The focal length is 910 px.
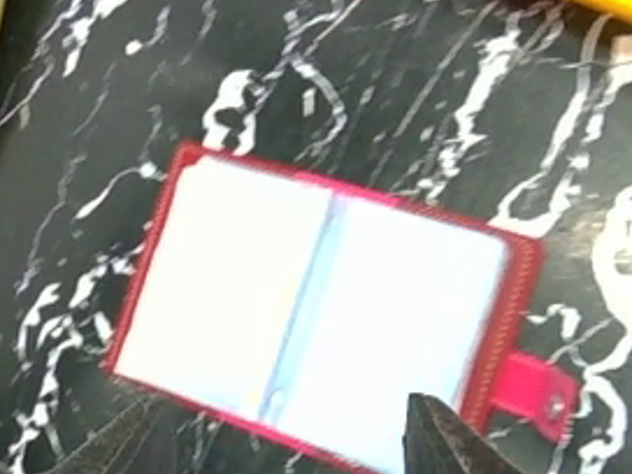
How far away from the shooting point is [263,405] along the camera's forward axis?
355 millimetres

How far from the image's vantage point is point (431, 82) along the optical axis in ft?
1.18

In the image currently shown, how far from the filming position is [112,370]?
1.267ft

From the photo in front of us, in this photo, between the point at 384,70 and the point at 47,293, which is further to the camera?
the point at 47,293

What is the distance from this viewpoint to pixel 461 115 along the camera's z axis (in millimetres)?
355

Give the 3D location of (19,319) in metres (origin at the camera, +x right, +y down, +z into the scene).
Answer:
(-0.135, 0.037, 0.409)

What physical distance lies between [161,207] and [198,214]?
19 millimetres

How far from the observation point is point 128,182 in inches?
15.81

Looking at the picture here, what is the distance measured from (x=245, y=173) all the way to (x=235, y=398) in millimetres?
92

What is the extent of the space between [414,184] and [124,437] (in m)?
0.25

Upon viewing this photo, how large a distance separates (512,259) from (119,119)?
186 mm

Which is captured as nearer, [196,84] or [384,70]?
[384,70]

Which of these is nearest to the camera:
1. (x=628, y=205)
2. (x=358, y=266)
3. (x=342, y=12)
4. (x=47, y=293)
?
(x=628, y=205)

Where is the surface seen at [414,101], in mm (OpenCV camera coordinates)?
(38, -53, 362)

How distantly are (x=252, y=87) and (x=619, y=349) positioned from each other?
18.2 cm

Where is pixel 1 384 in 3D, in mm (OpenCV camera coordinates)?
(-143, 67, 407)

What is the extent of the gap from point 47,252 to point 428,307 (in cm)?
18.0

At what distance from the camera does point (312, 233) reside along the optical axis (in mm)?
359

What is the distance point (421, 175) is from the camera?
356 mm

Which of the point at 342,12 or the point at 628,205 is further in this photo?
the point at 342,12

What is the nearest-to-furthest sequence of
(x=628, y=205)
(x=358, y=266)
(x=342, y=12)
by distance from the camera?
(x=628, y=205) < (x=358, y=266) < (x=342, y=12)

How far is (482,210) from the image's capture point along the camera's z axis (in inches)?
13.60

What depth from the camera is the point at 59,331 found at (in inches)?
15.80
